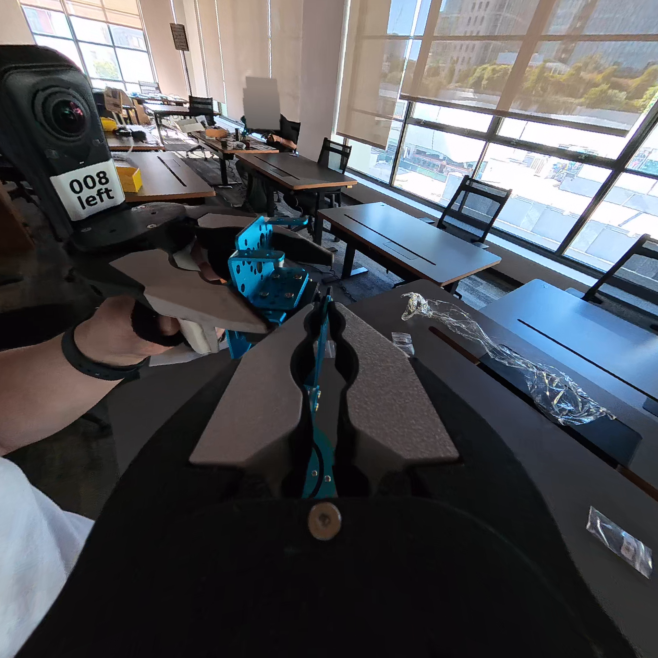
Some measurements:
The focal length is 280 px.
What depth does the camera see point x=583, y=173 at? Give it in meters. Just the number.
=> 2.58
Find the distance between point x=601, y=206 and the camera. Give it in meters. Just the number.
=> 2.56
Is the gap between the camera and point x=362, y=409 smaller than 0.04 meters? True or false?
=> false
